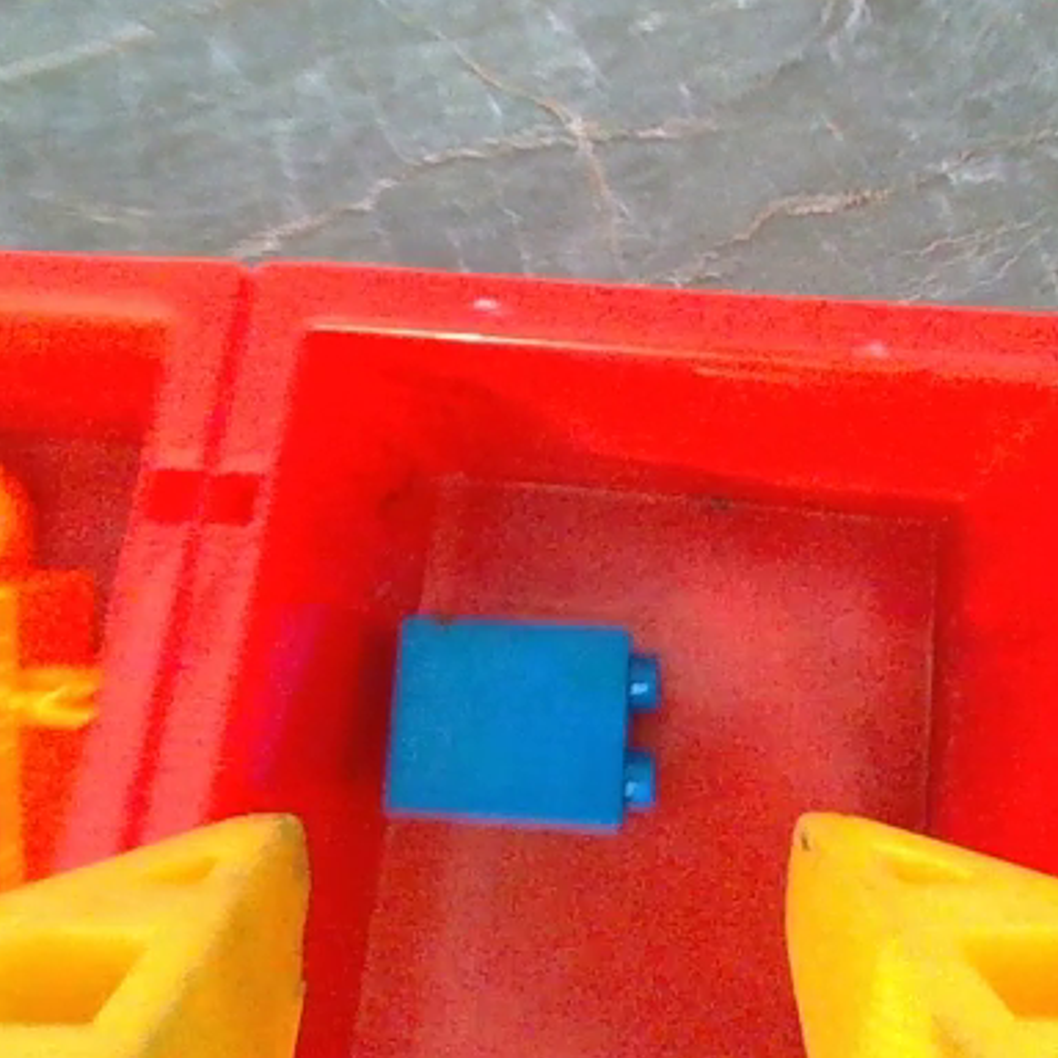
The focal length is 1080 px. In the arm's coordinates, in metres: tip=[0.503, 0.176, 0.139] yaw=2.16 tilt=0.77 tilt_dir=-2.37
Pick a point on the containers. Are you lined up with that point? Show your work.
Containers: pixel (687, 406)
Spot straight below the gripper: (652, 827)
Offset right in the image ≈ 0.011 m
Offset up in the image ≈ 0.059 m
Image right, in the arm's axes = (cos(yaw), sin(yaw)) = (cos(2.16), sin(2.16)) = (-0.556, 0.831)
Image up, in the arm's axes = (-sin(yaw), cos(yaw)) = (-0.831, -0.556)
Move = offset right · image right + offset up · image up = 0.011 · (-0.556, 0.831) + 0.059 · (-0.831, -0.556) = (-0.055, -0.024) m
New position = tip + move = (0.503, 0.176) + (-0.055, -0.024) = (0.448, 0.152) m
Distance to move = √((-0.055)² + (-0.024)²) = 0.060 m
Lined up (within 0.02 m)? 0.060 ≥ 0.02, so no
